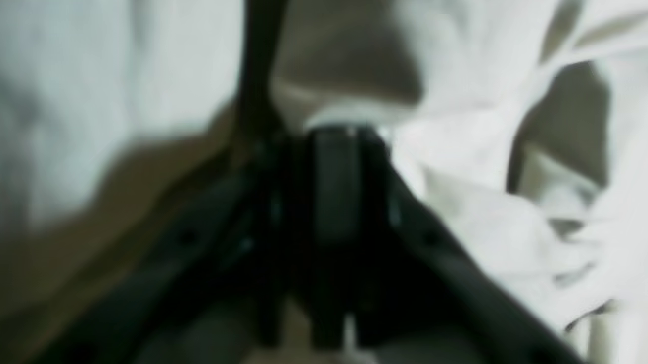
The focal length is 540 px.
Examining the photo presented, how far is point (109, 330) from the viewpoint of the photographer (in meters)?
0.066

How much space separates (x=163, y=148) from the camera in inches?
4.22

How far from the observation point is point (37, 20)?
0.092 m

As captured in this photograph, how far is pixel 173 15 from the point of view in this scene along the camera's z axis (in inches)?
3.97

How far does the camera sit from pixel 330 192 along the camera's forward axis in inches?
3.92

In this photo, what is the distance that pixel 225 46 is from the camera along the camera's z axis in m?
0.107

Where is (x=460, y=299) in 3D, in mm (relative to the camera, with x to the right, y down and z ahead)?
(19, 16, 74)

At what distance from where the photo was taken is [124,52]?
10.0 centimetres

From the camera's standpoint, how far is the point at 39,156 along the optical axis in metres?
0.096

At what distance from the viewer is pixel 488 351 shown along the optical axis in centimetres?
6.7
